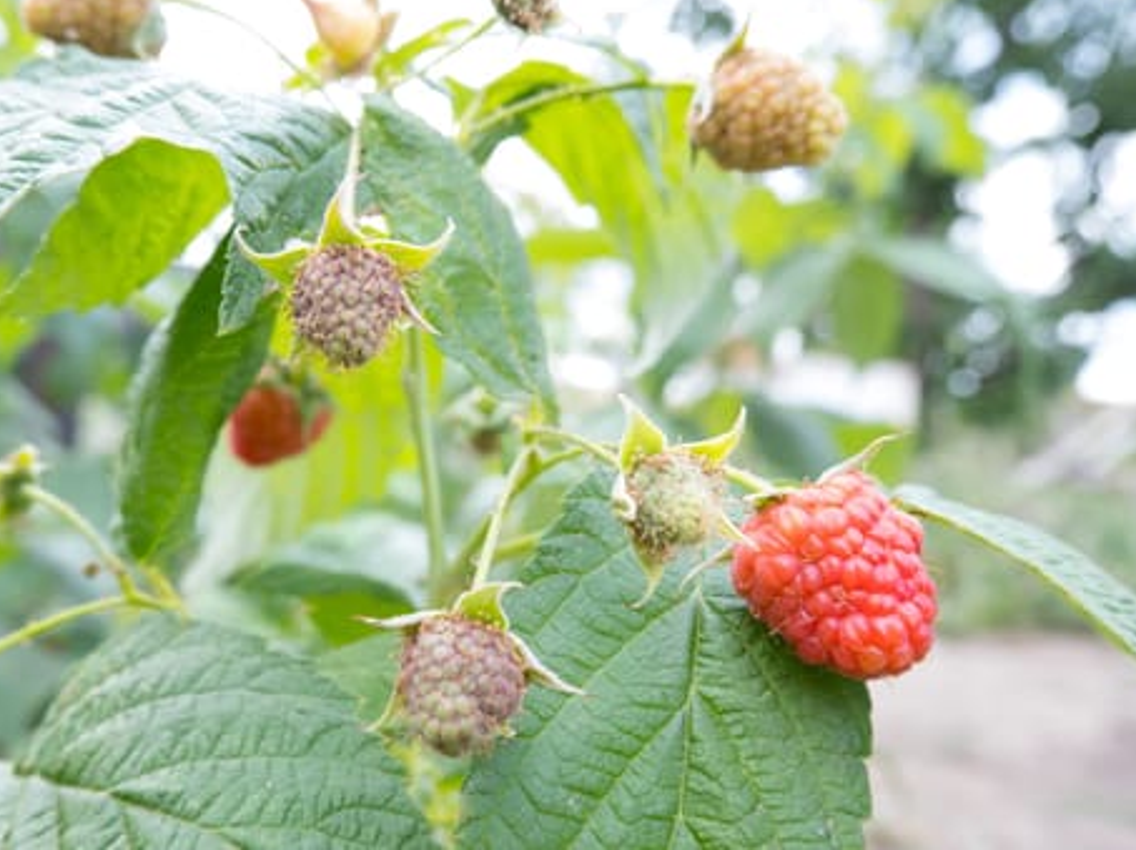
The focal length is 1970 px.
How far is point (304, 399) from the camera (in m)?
0.262
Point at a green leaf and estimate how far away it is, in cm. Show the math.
Location: (181, 414)
Opposite edges: (136, 557), (221, 249)
Size in the image = √((221 - 136)² + (557 - 249)²) = 320 px
Actual size ≈ 3.7 cm
Distance = focal length · actual size / size in the image = 1970 · 3.7 / 320 = 22.8 cm
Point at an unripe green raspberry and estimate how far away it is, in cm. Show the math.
Location: (766, 114)
Opposite edges: (695, 109), (846, 121)
Size in the image = √((846 - 695)² + (121 - 109)²) = 151 px
Actual size ≈ 1.8 cm
Distance = focal length · actual size / size in the image = 1970 · 1.8 / 151 = 23.5 cm
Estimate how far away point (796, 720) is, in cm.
19.9
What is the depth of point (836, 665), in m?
0.199
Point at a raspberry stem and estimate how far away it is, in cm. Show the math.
Location: (427, 465)
Opposite edges: (412, 329), (442, 600)
Size in the image = √((442 - 412)² + (600 - 329)²) = 273 px
Actual size ≈ 3.3 cm
Distance = focal length · actual size / size in the image = 1970 · 3.3 / 273 = 23.8 cm
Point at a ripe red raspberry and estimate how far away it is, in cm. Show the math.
Location: (838, 577)
Opposite edges: (768, 505), (921, 658)
Size in the image = √((921 - 768)² + (658 - 505)²) = 216 px
Actual size ≈ 2.2 cm
Distance = focal length · actual size / size in the image = 1970 · 2.2 / 216 = 20.1 cm
